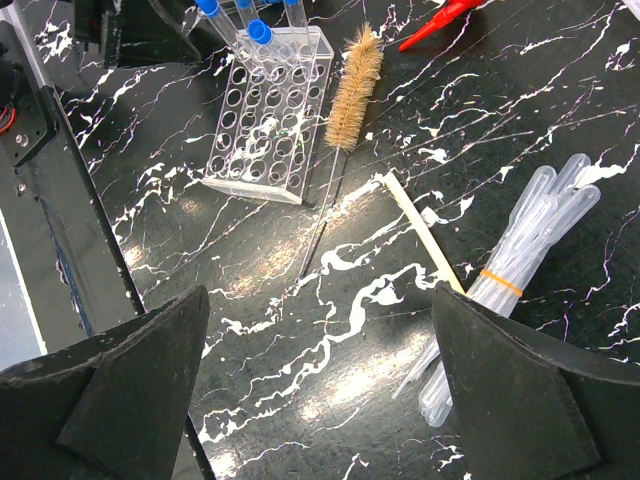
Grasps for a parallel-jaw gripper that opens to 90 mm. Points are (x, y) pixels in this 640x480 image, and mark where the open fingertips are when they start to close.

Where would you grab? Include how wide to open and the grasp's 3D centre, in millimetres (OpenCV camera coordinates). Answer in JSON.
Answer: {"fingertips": [[328, 101], [383, 109]], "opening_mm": 46, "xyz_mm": [25, -109, 308]}

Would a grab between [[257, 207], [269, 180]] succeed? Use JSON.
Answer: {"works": true}

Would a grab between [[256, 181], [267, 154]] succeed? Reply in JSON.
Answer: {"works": false, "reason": "misses"}

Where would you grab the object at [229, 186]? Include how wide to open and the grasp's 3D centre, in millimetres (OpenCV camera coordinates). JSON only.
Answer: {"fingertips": [[249, 207], [256, 175]], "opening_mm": 27, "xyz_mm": [-59, -44, 326]}

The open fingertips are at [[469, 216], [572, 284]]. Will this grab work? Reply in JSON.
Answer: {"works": true}

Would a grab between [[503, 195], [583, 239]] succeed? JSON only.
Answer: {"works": true}

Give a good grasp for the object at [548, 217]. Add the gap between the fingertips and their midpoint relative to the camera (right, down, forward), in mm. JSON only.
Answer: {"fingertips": [[491, 209], [572, 252]], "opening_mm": 54, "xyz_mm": [132, -9, 248]}

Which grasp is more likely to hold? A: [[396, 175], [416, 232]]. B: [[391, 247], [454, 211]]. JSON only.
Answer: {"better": "B", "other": "finger_hits_object"}

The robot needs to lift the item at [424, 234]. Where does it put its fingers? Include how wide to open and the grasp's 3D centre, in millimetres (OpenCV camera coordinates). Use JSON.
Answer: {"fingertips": [[403, 239], [440, 217]], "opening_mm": 30, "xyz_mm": [70, -11, 279]}

